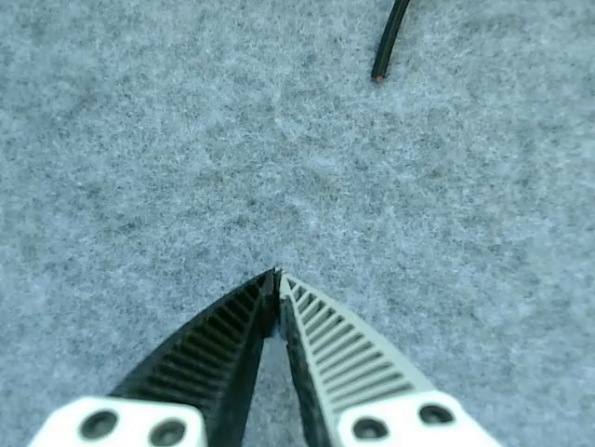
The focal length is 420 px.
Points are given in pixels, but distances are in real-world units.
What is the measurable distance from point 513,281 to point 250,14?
0.400ft

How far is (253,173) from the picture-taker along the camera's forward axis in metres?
0.14

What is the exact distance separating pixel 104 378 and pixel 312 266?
77mm

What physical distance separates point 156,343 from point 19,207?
6.7 centimetres

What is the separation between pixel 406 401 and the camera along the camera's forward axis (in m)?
0.07

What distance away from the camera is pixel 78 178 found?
0.469ft

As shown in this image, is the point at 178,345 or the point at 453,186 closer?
the point at 178,345

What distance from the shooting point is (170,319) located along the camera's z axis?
0.452 feet

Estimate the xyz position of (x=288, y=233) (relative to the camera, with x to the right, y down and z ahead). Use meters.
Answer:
(-0.003, 0.003, 0.136)

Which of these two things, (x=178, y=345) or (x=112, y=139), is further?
(x=112, y=139)

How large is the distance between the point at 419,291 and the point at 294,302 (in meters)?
0.04

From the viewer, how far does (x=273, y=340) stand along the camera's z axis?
5.32 inches

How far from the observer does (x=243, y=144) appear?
139 millimetres

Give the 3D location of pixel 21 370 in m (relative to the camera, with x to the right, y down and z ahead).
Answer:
(-0.092, 0.049, 0.140)

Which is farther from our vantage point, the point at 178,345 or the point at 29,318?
the point at 29,318

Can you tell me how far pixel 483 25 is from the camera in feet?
0.45

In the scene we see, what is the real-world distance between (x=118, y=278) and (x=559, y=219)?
0.466 feet

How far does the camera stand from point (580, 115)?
13.3 cm

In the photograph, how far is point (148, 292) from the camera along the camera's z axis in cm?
13.9

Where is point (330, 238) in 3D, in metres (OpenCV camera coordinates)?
(0.011, 0.005, 0.135)

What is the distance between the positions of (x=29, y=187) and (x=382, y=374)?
131 millimetres
